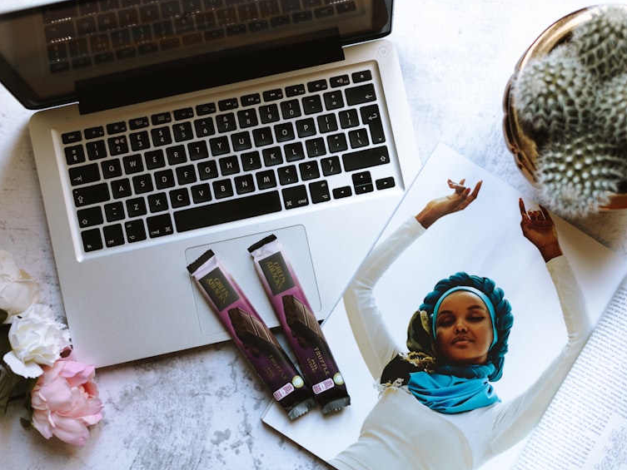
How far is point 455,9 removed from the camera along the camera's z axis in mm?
699

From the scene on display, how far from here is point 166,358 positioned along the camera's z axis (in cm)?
70

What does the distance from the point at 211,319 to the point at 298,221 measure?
140 millimetres

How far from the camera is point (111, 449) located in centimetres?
70

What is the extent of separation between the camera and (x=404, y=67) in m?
0.70

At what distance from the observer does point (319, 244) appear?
0.67 m

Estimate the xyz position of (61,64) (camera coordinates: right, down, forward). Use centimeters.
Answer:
(-25, -17, 64)

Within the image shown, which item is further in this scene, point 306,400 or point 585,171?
point 306,400

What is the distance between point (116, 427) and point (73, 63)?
38 centimetres

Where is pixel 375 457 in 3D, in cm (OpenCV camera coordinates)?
(6, 23, 67)

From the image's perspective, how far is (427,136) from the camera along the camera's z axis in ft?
2.26

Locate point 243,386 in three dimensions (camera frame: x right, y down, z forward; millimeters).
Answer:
(-75, 163, 695)

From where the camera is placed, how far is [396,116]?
0.66m

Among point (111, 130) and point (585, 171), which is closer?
point (585, 171)

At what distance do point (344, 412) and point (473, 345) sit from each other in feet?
0.50

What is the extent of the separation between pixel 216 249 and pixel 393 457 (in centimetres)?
29

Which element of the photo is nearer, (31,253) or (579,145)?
(579,145)

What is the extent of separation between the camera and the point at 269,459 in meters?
0.69

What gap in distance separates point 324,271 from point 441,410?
0.19m

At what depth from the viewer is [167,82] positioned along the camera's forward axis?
2.22ft

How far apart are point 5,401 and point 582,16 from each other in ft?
2.25
